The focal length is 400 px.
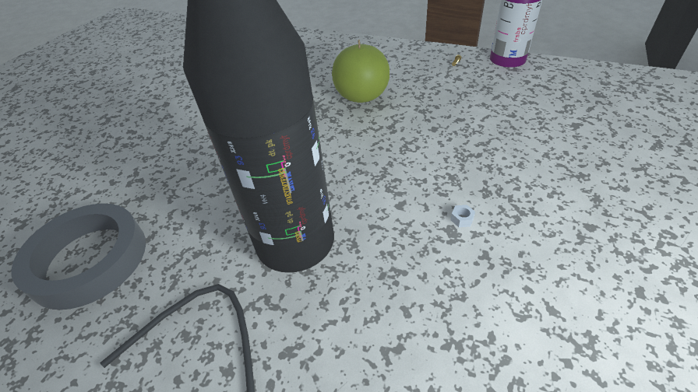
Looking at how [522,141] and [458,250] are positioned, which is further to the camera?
[522,141]

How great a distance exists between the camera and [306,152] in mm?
276

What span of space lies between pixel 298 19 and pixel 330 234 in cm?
246.9

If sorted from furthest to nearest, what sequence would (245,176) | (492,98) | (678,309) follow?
(492,98)
(678,309)
(245,176)

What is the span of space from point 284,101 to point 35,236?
306 mm

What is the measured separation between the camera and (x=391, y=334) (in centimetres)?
30.7

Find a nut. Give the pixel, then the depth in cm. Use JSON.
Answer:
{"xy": [463, 211], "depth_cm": 38.3}

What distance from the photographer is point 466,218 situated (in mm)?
369

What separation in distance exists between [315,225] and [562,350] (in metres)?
0.207

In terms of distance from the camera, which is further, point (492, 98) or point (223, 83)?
point (492, 98)

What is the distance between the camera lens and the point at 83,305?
1.130ft

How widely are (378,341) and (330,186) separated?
18.0 cm

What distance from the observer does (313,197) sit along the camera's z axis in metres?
0.307

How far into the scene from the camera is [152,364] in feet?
0.997

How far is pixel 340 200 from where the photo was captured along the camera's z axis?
1.353 ft

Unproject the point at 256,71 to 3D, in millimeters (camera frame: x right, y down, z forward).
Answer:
(-51, -70, 221)

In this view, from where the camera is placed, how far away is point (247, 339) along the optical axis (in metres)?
0.307

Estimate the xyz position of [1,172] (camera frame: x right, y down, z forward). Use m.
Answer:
(-0.427, -0.029, 0.487)
